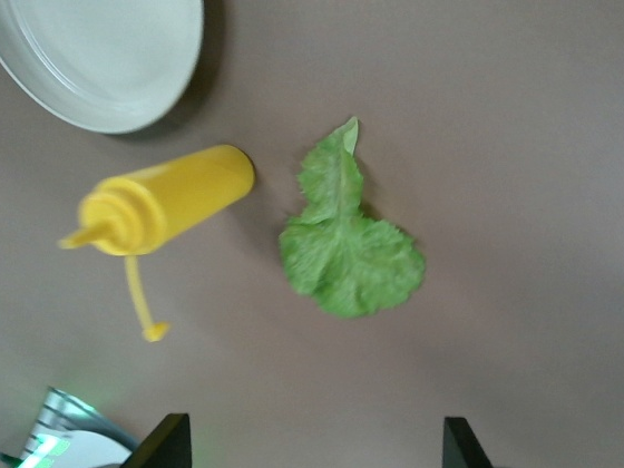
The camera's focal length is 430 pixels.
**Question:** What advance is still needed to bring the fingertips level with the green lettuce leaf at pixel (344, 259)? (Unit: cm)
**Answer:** roughly 21.1 cm

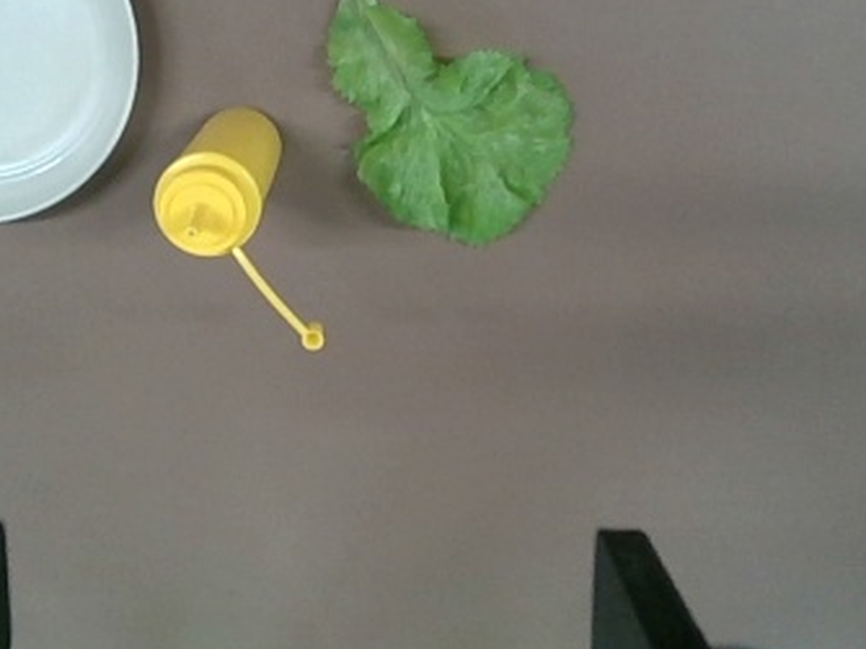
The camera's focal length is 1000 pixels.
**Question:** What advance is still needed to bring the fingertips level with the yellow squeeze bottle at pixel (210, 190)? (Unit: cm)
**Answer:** roughly 27.2 cm

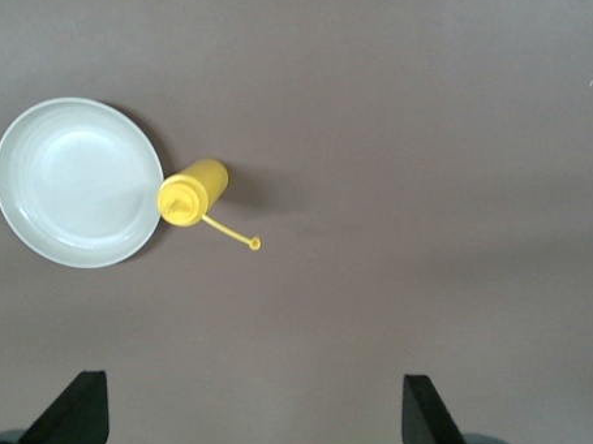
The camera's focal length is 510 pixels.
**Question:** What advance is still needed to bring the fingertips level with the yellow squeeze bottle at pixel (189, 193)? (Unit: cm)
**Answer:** roughly 28.8 cm

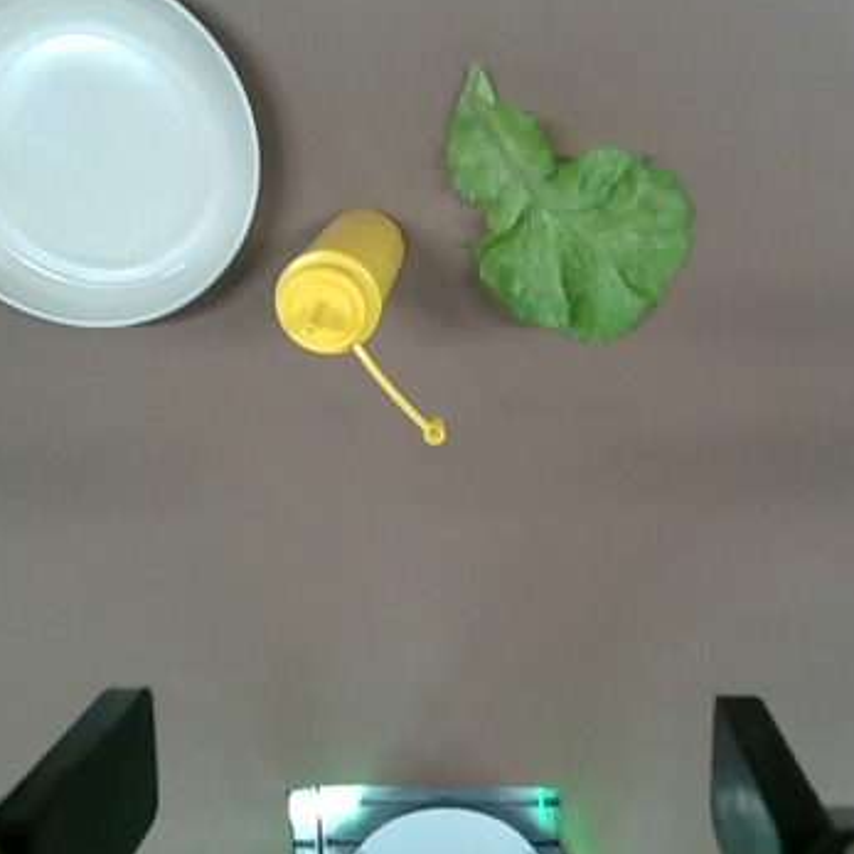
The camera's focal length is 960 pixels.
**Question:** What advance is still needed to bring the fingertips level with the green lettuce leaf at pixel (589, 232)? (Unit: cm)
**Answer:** roughly 39.5 cm

